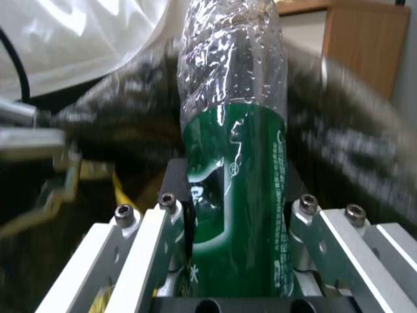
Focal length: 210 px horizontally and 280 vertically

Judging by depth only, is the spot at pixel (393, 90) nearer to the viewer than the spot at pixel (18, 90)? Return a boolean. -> false
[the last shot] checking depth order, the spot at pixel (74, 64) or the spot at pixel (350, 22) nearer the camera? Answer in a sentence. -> The spot at pixel (350, 22) is the nearer one.
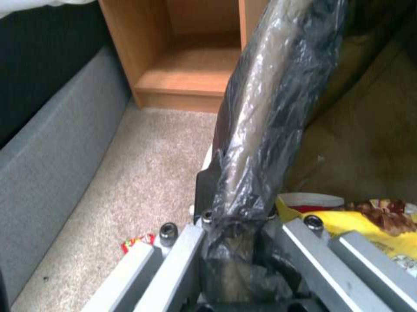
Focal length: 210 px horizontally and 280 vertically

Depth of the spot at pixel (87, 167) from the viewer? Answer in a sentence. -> The camera is 62.1 cm from the spot at pixel (87, 167).
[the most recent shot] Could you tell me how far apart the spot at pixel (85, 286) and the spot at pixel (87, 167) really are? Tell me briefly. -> approx 25.9 cm
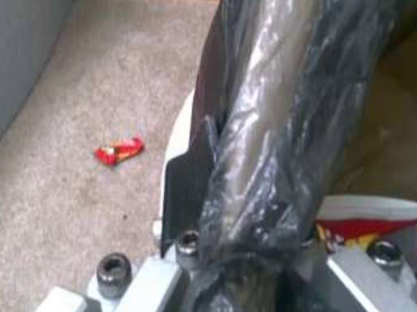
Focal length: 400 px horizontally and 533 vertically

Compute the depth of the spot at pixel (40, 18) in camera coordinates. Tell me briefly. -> 78.3 cm.
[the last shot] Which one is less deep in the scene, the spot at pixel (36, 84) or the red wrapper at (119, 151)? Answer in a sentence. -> The red wrapper at (119, 151) is closer to the camera.
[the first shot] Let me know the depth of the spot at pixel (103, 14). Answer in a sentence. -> It's about 50.3 cm away.
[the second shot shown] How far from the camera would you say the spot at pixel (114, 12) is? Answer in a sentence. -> It's 63.2 cm away.
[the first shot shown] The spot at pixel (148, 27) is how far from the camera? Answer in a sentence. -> It's 53.8 cm away.
